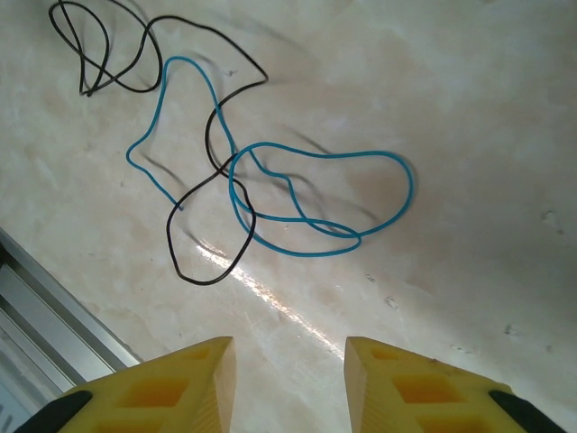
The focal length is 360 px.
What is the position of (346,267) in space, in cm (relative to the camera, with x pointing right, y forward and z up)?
(3.0, 18.3, -2.4)

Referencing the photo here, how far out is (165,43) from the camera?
0.213m

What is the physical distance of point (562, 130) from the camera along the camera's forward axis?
0.156m

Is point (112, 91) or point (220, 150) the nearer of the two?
point (220, 150)

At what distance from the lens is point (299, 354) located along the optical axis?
19.1 cm

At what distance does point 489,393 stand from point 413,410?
0.62 inches

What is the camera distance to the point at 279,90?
0.193m

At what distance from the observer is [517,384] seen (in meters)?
0.162

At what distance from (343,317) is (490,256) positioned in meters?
0.077

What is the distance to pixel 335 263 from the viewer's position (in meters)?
0.185

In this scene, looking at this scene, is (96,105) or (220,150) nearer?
(220,150)

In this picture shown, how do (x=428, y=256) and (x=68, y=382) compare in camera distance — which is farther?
(x=68, y=382)

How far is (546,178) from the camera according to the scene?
0.519ft

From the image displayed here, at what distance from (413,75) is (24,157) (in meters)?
0.257

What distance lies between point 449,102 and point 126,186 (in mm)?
189

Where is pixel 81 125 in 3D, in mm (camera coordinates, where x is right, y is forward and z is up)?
(-136, 231, 62)

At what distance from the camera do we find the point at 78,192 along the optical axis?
0.761ft

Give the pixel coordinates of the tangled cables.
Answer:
(361, 154)
